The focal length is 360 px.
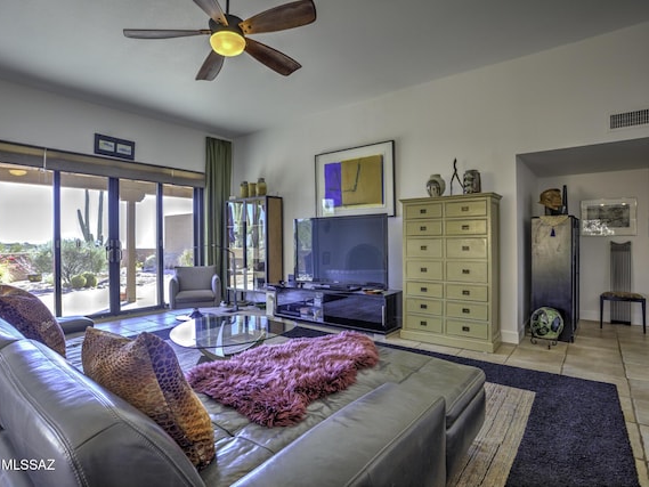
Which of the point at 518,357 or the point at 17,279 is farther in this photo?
the point at 17,279

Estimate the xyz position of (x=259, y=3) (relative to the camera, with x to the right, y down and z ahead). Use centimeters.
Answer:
(-49, -181, 270)

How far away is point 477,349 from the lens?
3410 millimetres

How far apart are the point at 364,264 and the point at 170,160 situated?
330 cm

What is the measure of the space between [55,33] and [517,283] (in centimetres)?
480

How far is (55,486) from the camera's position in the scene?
1.87 ft

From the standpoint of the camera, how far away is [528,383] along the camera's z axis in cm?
262

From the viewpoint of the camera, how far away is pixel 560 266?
367cm

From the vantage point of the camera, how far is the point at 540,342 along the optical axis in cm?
363

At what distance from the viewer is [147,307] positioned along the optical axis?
516cm

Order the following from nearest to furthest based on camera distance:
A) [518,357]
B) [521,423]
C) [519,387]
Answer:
[521,423]
[519,387]
[518,357]

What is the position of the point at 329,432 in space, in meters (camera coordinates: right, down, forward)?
(0.01, 0.49, 0.93)

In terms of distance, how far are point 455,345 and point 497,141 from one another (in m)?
2.10

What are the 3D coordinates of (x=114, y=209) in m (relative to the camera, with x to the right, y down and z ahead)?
(-2.84, -0.46, 4.81)

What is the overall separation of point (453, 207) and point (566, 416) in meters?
1.98

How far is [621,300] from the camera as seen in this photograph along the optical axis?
414 centimetres

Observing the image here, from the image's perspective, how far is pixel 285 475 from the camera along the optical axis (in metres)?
0.76

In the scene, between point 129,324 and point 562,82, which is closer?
point 562,82

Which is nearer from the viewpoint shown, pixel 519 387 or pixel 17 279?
pixel 519 387

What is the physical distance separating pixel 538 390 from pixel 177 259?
488 centimetres

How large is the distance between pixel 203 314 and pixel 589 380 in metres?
3.29

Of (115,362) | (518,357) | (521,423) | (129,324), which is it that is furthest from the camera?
(129,324)

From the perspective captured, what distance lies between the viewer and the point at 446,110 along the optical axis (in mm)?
3986
